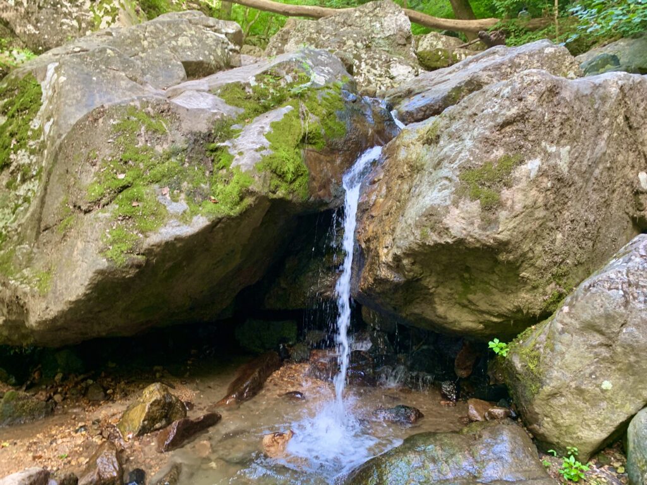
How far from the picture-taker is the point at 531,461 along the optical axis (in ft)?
10.1

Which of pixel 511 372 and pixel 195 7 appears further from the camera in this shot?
pixel 195 7

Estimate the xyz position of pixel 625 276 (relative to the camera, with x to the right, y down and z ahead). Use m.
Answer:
(2.30, 0.26, 3.08)

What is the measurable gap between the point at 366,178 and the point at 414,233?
166 centimetres

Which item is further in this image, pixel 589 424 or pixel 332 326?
pixel 332 326

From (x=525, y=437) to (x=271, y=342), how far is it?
168 inches

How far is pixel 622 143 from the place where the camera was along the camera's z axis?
396 cm

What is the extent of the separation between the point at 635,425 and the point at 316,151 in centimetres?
401

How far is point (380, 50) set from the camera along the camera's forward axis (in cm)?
1023

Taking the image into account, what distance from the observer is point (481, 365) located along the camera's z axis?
4.98 meters

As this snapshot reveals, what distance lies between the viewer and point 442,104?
22.5 feet

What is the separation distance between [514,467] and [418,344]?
2.65 metres

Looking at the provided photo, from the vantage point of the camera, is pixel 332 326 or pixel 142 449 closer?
pixel 142 449

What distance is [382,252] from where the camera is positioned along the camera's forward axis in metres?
4.18

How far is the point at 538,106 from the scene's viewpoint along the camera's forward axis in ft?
11.6

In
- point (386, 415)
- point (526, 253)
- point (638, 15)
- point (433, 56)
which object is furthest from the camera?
point (433, 56)

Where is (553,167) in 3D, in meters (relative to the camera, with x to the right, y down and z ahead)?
(1.99, -0.65, 3.51)

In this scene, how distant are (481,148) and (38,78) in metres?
5.08

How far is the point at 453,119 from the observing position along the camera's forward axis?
13.7 feet

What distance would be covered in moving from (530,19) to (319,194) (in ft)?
28.3

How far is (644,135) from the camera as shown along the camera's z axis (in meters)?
4.08

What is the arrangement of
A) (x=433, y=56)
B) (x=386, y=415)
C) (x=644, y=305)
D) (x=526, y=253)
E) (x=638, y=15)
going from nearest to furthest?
(x=644, y=305), (x=526, y=253), (x=386, y=415), (x=638, y=15), (x=433, y=56)

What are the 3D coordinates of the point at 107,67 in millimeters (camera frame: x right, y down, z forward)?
(-2618, -2127, 4918)
